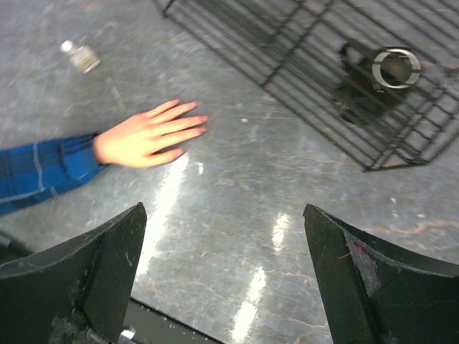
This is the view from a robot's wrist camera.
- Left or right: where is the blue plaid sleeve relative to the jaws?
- left
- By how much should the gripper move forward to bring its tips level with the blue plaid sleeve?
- 21.5 cm
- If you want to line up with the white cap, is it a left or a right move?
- left
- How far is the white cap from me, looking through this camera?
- 43.5 cm
